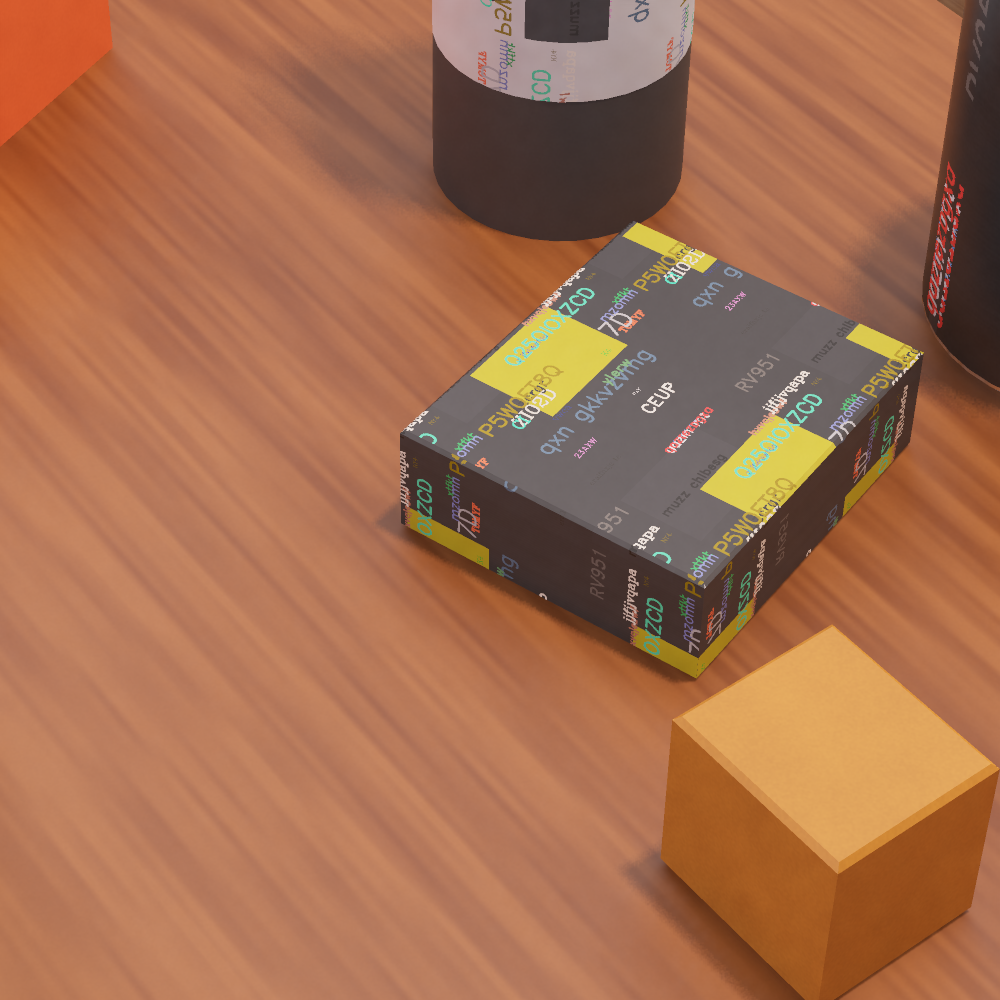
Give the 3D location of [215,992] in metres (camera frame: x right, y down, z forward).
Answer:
(-0.051, 0.089, 0.520)

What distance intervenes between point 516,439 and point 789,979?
0.417ft

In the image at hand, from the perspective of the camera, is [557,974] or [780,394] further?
[780,394]

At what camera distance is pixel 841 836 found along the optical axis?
494mm

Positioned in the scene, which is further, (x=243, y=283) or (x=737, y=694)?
(x=243, y=283)

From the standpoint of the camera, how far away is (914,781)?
0.503 meters

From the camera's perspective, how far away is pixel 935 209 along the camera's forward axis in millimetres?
635

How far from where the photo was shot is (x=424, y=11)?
0.737 meters

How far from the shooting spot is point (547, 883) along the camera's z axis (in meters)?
0.538

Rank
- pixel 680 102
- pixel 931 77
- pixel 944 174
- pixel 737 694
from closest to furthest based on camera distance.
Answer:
pixel 737 694
pixel 944 174
pixel 680 102
pixel 931 77

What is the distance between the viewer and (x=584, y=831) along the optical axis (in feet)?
1.796

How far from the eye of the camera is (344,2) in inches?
29.12

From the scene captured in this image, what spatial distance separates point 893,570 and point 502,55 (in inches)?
5.72

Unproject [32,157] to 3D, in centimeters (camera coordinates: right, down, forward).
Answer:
(-11.2, -8.2, 69.2)

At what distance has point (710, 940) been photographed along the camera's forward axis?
530 millimetres

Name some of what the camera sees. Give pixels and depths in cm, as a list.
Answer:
- block (825, 814): 49.7 cm

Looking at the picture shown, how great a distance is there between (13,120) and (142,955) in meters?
0.249
